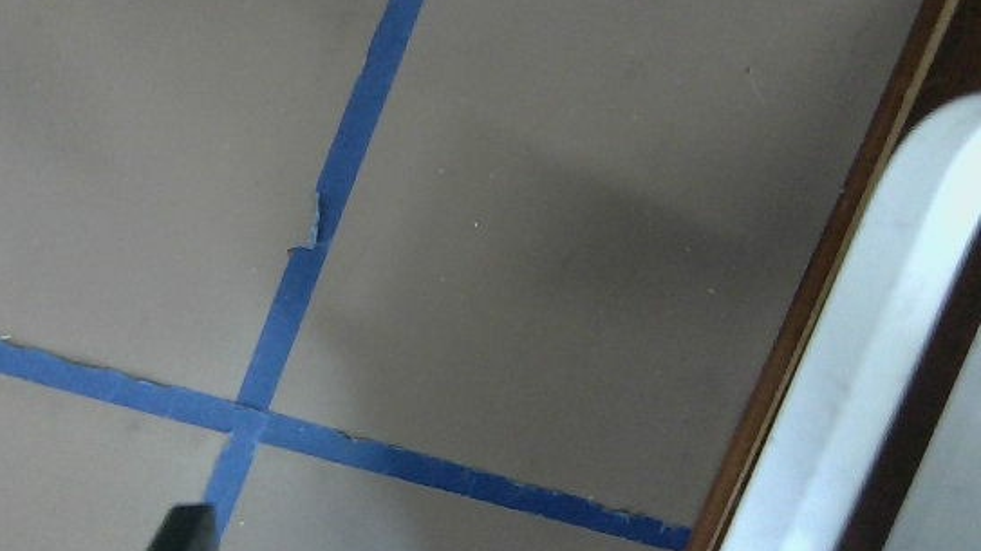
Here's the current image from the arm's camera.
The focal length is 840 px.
Which direction along each gripper axis, and how far, to get the fingertips on the handle at [893, 373]? Round it.

Shift 0.07 metres right, 0.03 metres up and 0.02 metres back.

